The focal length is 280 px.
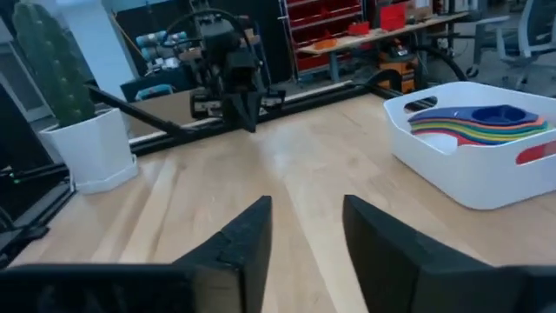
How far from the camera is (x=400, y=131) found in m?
0.380

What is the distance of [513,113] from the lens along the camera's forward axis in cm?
31.5

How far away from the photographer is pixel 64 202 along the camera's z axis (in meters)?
0.555

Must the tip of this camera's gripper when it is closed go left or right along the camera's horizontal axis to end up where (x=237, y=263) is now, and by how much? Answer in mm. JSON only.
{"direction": "left", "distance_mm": 19}

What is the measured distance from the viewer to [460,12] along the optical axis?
3.286 m

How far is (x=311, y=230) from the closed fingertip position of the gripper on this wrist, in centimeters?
23.1

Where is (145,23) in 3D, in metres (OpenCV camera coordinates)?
(-1.948, -1.971, 4.046)

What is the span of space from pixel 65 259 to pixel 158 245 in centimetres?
14.0

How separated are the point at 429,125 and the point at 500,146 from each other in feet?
0.359

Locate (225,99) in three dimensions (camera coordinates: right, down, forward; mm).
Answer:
(-95, -106, 493)

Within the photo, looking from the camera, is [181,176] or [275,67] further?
[275,67]

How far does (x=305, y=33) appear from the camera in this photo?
4322 millimetres

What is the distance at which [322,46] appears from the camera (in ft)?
11.293

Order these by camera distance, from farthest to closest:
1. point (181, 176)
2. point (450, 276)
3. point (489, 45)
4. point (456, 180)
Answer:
1. point (489, 45)
2. point (181, 176)
3. point (456, 180)
4. point (450, 276)

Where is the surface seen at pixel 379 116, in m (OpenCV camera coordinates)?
(0.208, -0.092, 0.588)

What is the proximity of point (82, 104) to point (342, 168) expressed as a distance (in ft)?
1.615

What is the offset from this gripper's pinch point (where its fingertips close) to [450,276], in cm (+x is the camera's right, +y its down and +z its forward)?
(1.9, 0.2, -6.1)

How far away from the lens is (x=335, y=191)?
388mm

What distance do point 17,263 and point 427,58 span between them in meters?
3.951

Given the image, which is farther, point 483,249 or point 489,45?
point 489,45

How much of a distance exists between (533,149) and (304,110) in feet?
1.671

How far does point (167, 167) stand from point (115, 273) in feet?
1.983

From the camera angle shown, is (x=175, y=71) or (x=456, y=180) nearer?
(x=456, y=180)

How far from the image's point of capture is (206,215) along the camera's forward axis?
40.5cm

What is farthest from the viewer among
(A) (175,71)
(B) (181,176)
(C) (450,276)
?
(A) (175,71)

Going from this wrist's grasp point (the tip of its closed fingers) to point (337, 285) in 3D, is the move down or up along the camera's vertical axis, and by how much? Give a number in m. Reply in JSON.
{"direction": "down", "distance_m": 0.097}

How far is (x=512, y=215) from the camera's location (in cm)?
28.4
